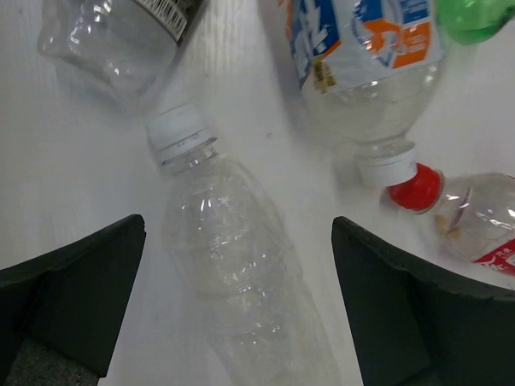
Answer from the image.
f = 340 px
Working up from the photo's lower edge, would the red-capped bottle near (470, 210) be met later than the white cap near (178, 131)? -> no
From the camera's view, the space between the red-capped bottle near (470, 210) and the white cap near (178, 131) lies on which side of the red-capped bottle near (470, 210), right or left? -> left
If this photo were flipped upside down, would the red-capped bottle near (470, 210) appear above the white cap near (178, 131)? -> yes
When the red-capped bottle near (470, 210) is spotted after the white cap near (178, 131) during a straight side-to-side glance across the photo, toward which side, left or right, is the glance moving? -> right
